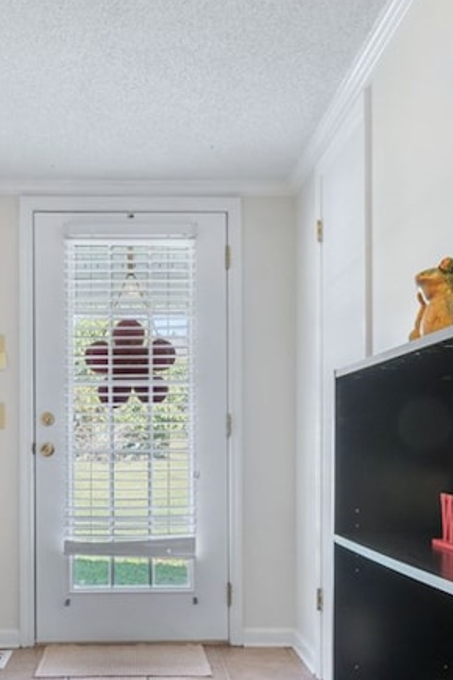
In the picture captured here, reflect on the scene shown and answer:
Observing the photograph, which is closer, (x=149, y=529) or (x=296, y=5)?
(x=296, y=5)

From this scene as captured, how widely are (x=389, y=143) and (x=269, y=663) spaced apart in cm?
220

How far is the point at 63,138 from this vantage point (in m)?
3.40

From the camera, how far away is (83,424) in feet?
12.4

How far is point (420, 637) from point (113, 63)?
200 centimetres

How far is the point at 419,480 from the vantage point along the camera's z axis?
1.78 meters

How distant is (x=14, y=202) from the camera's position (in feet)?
12.8

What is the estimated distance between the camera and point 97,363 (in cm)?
381

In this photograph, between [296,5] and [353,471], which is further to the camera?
[296,5]

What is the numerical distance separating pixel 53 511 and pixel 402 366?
255 cm

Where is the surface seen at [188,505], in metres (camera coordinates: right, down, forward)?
(-0.18, 0.78, 3.82)

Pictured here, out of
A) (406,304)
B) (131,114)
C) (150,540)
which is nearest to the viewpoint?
(406,304)

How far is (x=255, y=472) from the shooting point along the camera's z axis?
3.90 meters

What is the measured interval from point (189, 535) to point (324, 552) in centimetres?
71

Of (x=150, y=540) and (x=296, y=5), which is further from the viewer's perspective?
(x=150, y=540)

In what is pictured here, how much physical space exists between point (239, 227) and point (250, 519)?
138 cm

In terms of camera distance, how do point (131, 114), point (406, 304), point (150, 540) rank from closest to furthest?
point (406, 304) < point (131, 114) < point (150, 540)

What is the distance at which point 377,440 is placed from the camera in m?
1.79

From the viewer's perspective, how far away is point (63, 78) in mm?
2866

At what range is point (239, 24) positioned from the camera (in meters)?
2.55

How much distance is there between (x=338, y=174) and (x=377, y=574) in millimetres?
1874

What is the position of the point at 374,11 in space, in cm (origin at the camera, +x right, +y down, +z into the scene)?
(42, -94, 253)

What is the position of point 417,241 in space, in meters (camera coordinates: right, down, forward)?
(0.50, -0.26, 2.30)
